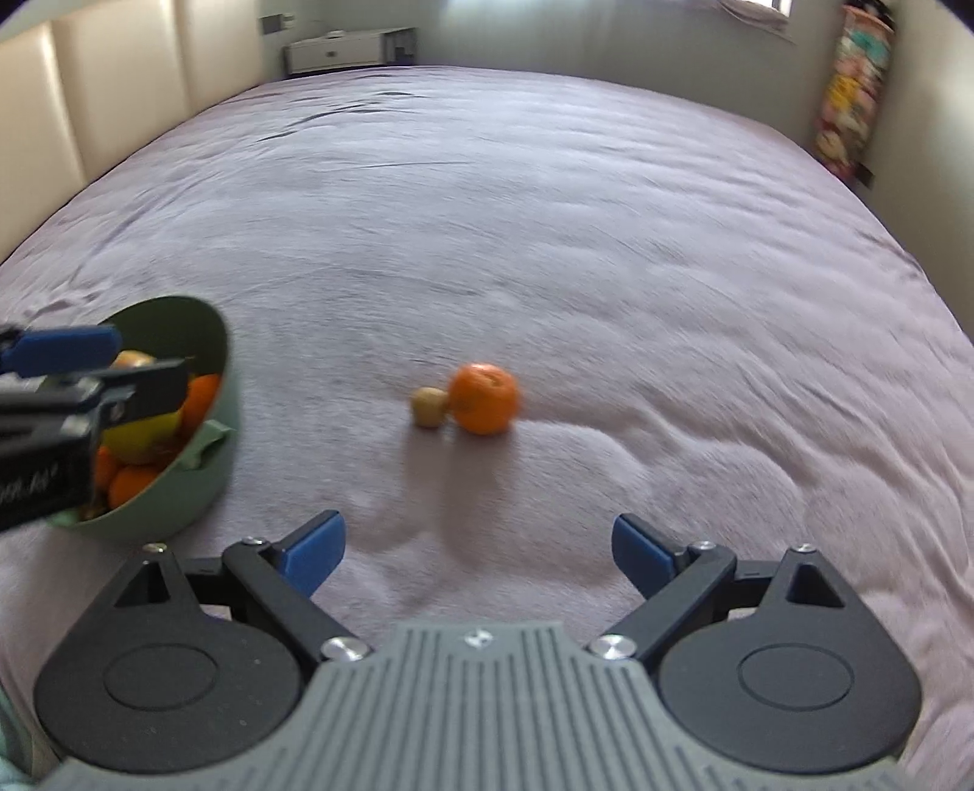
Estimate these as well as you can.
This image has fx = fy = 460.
- Is the kiwi's width under 0.045 meters? Answer yes or no.
- yes
- Do you think the kiwi or the green bowl is closer to the camera? Reply in plain English.
- The kiwi and the green bowl differ in depth, and the closer of them is the green bowl.
- how far away is the green bowl at x=177, y=487 from the kiwi at x=429, y=407
I need it in m. Reply in plain English.
- The Euclidean distance from the kiwi to the green bowl measures 0.168 meters.
